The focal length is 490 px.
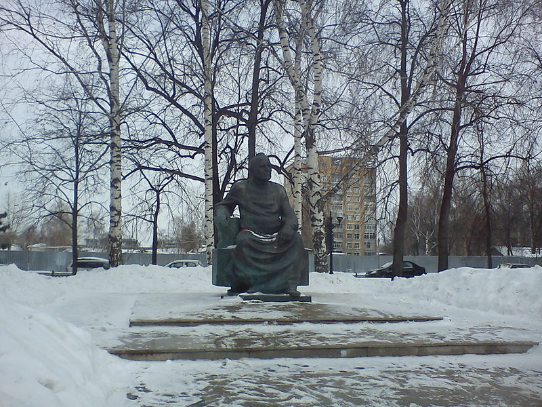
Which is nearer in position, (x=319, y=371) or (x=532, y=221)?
(x=319, y=371)

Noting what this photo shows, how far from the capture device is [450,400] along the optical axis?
321cm

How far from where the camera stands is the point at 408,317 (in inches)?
233

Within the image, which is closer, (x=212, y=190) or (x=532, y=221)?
(x=212, y=190)

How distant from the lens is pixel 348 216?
246ft

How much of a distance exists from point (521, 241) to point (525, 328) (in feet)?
110

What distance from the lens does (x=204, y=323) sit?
5.37 metres

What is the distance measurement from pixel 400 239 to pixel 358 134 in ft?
20.5

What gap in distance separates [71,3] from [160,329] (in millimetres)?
11269

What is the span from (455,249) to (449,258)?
29.3ft

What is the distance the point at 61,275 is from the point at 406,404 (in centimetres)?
2685

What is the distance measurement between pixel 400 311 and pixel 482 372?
8.79 feet

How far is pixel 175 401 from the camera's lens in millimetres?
3100

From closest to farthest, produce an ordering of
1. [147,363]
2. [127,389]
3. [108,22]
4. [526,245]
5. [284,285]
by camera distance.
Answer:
[127,389] → [147,363] → [284,285] → [108,22] → [526,245]

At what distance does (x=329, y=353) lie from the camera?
430cm

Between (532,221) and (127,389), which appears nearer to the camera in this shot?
(127,389)

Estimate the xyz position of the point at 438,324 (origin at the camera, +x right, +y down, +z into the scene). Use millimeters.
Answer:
(1982, 1435, 5789)

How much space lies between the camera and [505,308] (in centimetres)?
706

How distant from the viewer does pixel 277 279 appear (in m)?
7.45

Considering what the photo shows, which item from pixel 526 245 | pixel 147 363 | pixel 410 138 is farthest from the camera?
pixel 526 245

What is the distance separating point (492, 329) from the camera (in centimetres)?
551

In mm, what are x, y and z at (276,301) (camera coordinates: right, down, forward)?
(86, 1455, 7250)

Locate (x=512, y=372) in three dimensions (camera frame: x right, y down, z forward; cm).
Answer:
(198, 138, 399)
